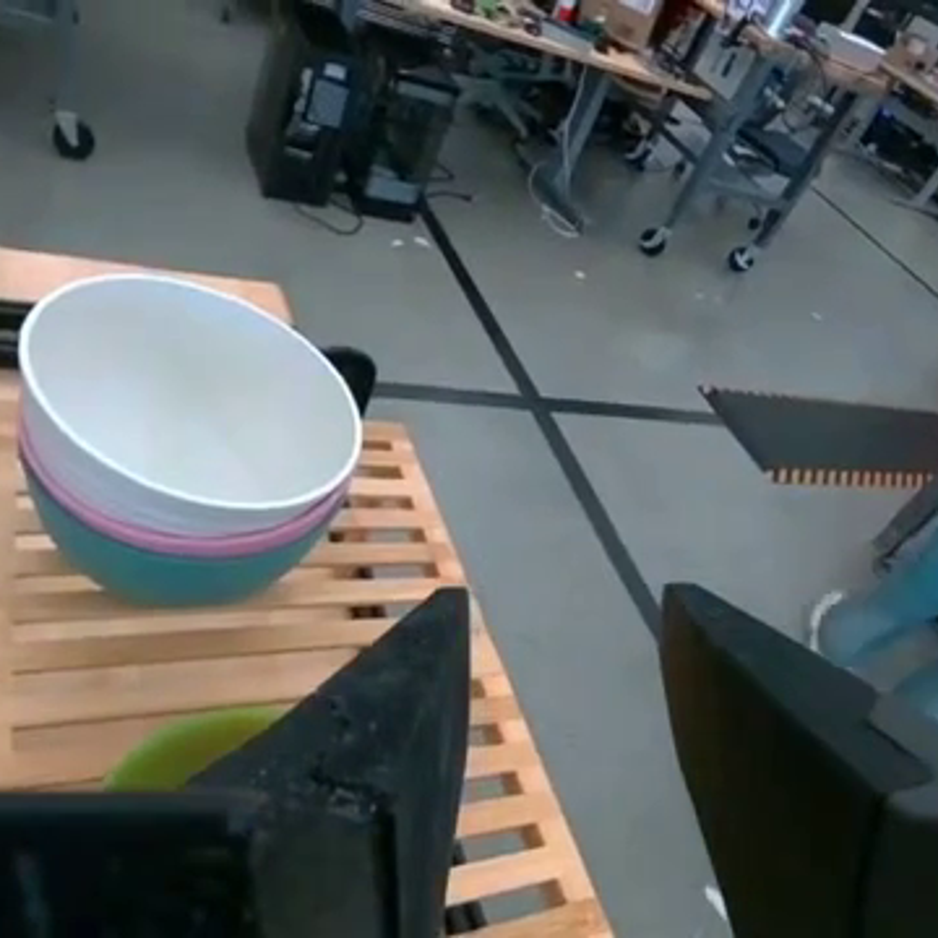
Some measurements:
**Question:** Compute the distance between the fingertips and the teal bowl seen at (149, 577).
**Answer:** 28.9 cm.

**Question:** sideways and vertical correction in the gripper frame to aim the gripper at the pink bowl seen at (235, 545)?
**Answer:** Left 11.2 cm and down 9.3 cm.

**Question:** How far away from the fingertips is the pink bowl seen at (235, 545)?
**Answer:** 26.2 cm.

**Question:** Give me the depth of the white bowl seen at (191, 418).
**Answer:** 43.1 cm.

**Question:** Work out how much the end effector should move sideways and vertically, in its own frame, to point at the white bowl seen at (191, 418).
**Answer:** Left 16.0 cm and down 6.8 cm.

